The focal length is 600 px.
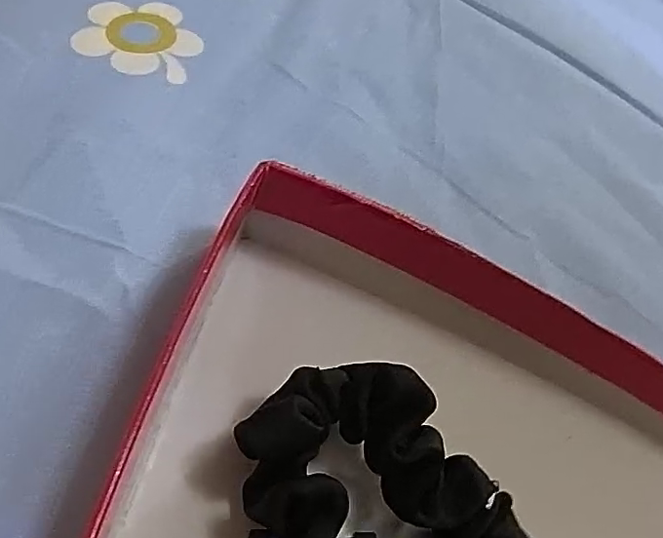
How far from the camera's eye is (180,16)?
0.209m

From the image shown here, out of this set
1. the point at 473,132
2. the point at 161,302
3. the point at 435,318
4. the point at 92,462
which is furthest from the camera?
the point at 473,132

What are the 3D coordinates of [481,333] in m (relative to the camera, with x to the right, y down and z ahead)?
(0.044, 0.018, 0.172)

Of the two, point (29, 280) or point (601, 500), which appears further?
point (601, 500)

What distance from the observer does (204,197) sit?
0.167 meters

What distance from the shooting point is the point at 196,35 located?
20.5 cm

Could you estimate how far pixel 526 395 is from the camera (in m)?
0.170

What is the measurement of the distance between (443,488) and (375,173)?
0.109 meters

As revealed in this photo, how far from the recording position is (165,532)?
0.375 ft

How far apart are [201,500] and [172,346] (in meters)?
0.035

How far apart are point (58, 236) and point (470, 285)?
4.37 inches

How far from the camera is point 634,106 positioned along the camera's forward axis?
31.5 cm

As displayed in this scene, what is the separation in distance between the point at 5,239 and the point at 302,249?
7.9cm

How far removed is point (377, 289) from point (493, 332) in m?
0.037

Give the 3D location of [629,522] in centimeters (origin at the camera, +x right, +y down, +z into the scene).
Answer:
(9.5, 7.5, 16.0)

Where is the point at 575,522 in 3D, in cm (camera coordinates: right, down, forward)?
(7.2, 7.0, 15.3)

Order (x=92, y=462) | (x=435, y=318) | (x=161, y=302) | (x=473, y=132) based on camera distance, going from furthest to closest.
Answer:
(x=473, y=132) > (x=435, y=318) > (x=161, y=302) > (x=92, y=462)

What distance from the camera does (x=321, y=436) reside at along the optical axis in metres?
0.119

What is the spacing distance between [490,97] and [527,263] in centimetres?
8.7

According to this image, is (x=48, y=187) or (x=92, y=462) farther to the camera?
(x=48, y=187)

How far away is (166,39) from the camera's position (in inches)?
7.84

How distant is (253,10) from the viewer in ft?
0.741

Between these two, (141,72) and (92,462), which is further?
(141,72)
